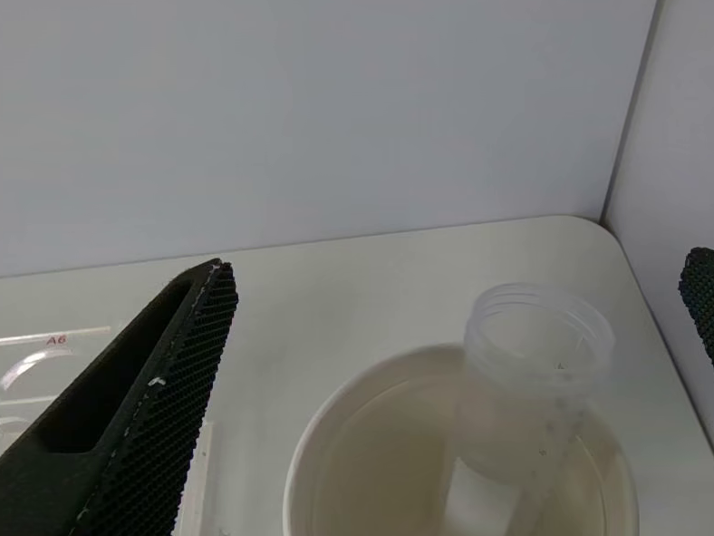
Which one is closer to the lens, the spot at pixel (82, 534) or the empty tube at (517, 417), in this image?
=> The spot at pixel (82, 534) is closer.
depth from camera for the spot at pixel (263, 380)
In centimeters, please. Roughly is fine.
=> Roughly 26cm.
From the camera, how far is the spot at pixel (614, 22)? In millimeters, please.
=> I'd say 228mm.
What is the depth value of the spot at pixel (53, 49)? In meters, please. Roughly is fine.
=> The camera is 0.23m from the spot at pixel (53, 49).
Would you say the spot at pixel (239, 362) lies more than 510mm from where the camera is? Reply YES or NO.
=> NO
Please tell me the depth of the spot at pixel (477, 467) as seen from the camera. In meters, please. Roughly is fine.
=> That's 0.14m.
